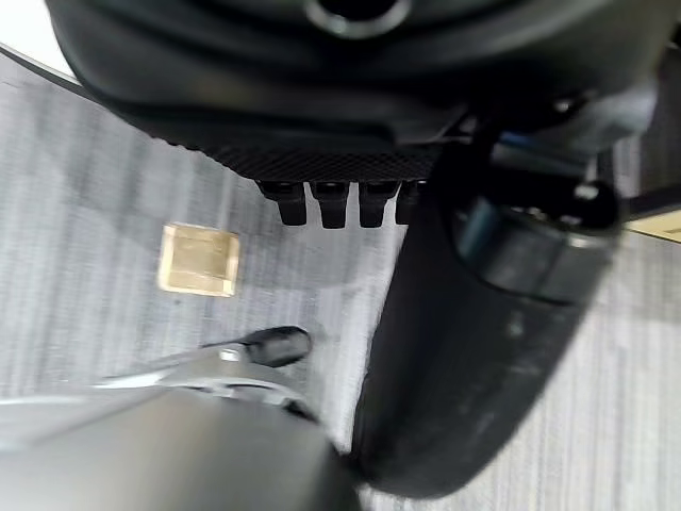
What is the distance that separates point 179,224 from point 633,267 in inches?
40.87

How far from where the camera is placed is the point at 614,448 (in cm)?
75.0

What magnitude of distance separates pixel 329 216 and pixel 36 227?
0.645 m

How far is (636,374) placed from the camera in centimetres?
78.3

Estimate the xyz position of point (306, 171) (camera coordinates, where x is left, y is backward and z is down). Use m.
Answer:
(0.013, -0.083, -0.025)

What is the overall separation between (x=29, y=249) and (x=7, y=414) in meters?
0.603

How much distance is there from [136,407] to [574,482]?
3.051 ft

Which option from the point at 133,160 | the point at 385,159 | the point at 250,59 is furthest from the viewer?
the point at 133,160

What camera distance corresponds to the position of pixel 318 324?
617mm

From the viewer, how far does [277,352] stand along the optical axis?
54.9cm

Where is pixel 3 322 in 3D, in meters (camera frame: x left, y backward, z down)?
(0.574, -0.514, 0.082)

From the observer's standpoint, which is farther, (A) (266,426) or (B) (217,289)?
(B) (217,289)

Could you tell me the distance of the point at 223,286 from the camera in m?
0.587

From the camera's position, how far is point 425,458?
6.7 cm

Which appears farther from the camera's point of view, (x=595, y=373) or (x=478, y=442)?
(x=595, y=373)

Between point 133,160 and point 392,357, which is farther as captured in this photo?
point 133,160

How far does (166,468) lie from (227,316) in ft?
1.812

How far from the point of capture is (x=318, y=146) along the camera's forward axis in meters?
0.063

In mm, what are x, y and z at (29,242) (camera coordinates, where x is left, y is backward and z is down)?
(545, -530, -49)

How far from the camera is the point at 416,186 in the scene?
0.109 meters

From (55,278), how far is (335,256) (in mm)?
473

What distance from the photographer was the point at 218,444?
0.080 meters

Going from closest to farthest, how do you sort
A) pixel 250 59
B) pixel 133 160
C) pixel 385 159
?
1. pixel 250 59
2. pixel 385 159
3. pixel 133 160
